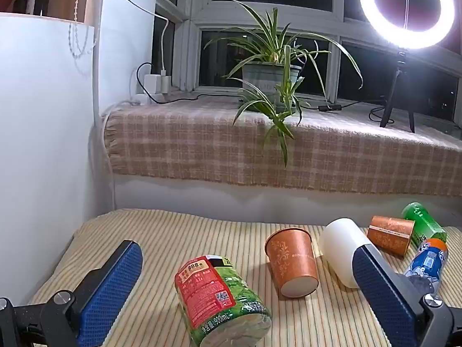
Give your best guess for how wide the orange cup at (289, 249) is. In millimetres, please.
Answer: 59
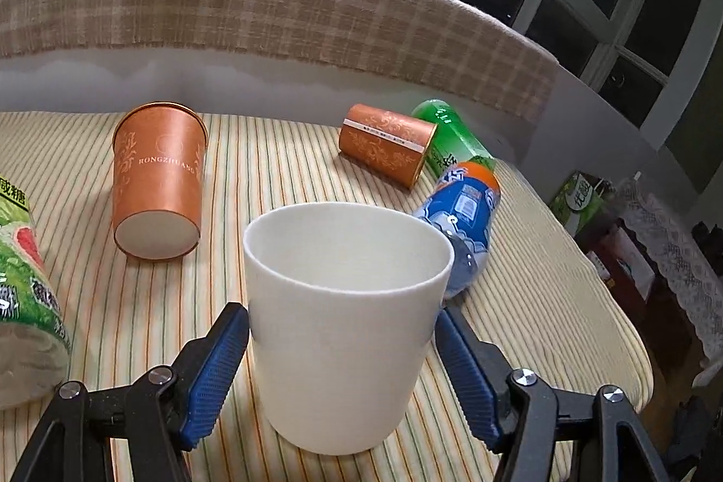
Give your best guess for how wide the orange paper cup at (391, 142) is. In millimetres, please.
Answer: 59
